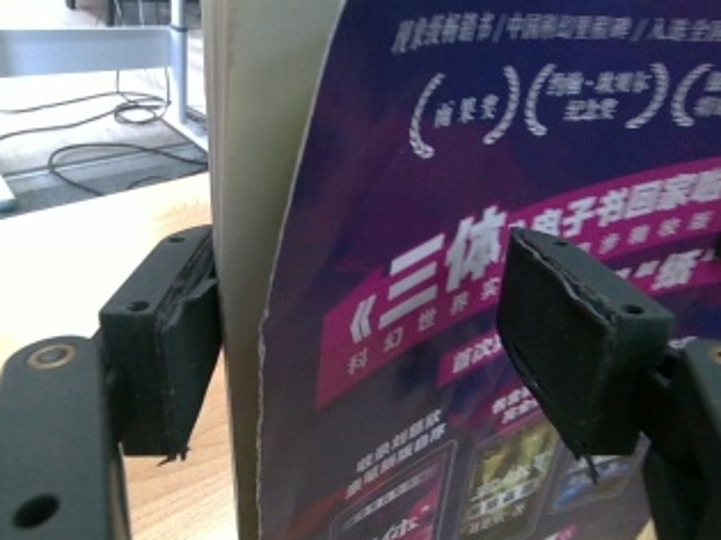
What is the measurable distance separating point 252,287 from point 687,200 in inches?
4.67

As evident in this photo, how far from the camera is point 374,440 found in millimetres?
124

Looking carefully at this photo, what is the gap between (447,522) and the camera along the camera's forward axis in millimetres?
161

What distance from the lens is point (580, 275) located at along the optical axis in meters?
0.083

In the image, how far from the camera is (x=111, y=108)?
6.612 ft

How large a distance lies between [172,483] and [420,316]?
0.645 feet

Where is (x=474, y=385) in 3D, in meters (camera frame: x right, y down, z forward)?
(0.031, 0.032, 0.137)

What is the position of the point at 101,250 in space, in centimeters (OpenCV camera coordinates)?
(-20.4, -1.5, 37.8)

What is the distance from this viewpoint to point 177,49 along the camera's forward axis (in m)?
1.809

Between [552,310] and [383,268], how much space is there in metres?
0.033

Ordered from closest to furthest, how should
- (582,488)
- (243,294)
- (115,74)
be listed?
(243,294), (582,488), (115,74)

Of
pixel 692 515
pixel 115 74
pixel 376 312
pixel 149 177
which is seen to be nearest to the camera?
pixel 692 515

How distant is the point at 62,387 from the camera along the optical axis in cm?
6.2

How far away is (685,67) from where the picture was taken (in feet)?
0.382

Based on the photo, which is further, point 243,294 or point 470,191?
point 470,191

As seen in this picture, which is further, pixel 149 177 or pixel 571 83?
pixel 149 177

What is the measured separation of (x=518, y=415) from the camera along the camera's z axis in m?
0.151

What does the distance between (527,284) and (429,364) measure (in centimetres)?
3.9

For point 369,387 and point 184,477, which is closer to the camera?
point 369,387

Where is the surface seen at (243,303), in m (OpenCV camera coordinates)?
(-0.020, 0.006, 0.085)

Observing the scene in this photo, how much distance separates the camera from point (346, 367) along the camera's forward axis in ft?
0.352

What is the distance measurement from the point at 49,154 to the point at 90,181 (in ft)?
0.747
